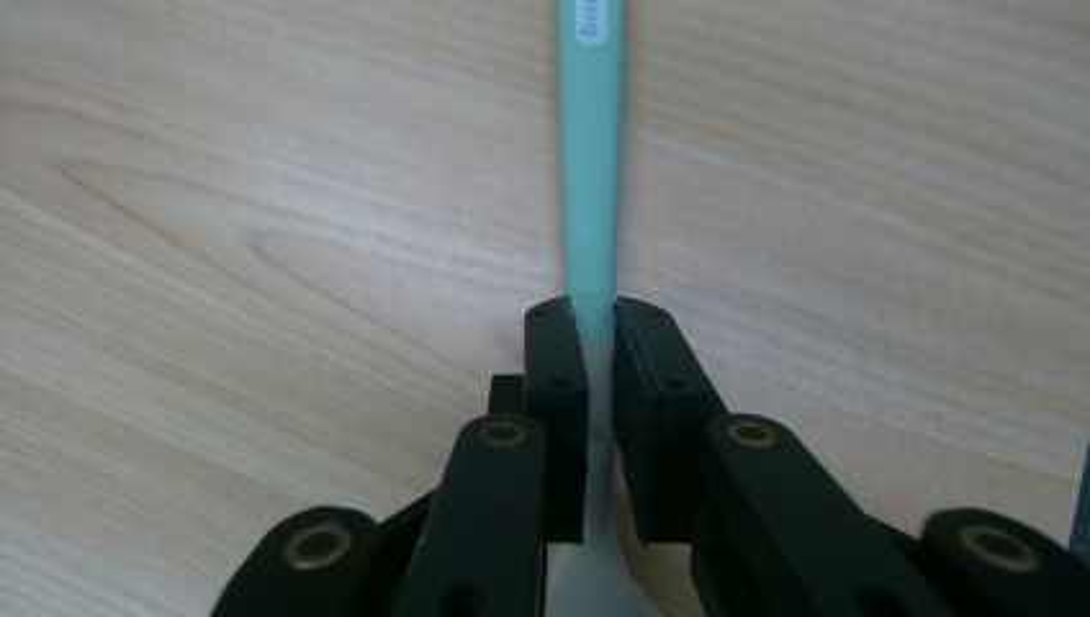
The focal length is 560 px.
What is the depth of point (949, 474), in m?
0.116
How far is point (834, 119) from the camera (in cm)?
12.6
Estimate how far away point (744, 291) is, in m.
0.121
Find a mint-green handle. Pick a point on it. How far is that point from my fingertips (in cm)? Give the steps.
Where the fingertips would meet: at (588, 340), depth ≈ 11.2 cm
Mint-green handle: at (584, 260), depth ≈ 10.0 cm
Forward = object depth - fingertip depth = 10.0 - 11.2 = -1.2 cm
Right of the fingertips ≈ -0.2 cm
Down from the fingertips ≈ -1.5 cm
Straight-line distance = √(forward² + right² + down²) = √((-1.2)² + (-0.2)² + (-1.5)²) = 1.9 cm
